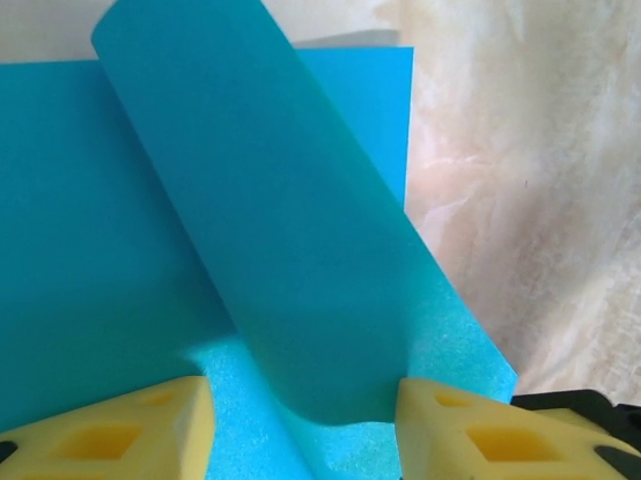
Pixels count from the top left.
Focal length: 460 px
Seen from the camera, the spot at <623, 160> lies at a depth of 22 cm.
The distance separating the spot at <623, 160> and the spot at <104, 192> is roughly 24 cm.
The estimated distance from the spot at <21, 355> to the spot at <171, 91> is 5 cm.
